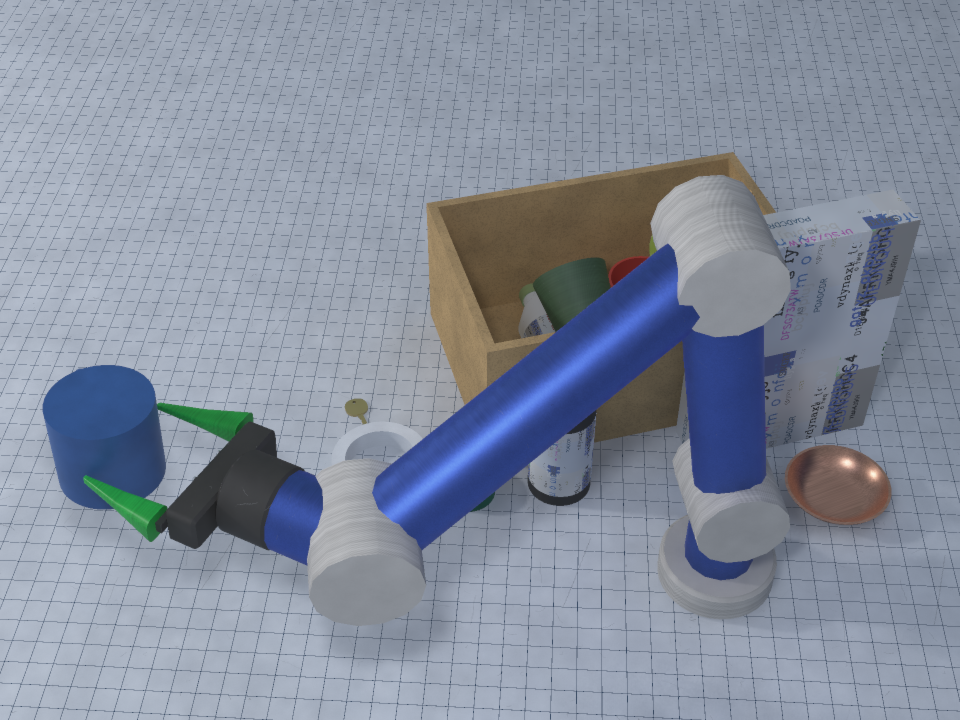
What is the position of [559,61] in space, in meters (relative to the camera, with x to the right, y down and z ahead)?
(0.124, -0.465, 2.082)

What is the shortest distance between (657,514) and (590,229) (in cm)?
38.1

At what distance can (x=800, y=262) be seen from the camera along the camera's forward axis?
1.302 meters

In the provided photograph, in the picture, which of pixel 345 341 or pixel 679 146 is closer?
pixel 345 341

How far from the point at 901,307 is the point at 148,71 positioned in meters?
1.174

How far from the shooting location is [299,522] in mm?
1033

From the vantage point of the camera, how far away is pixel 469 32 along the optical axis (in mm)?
2146

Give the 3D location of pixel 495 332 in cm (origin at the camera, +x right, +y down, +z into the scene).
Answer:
(1.9, -3.3, 162.6)

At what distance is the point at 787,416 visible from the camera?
1462mm

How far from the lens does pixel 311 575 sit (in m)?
1.009

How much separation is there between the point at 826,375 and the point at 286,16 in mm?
1171

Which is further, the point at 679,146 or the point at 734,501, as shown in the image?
the point at 679,146

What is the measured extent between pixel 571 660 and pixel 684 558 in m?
0.155

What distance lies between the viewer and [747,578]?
4.323 ft

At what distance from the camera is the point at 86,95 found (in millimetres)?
2015

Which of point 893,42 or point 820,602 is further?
point 893,42

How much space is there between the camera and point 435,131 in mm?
1944
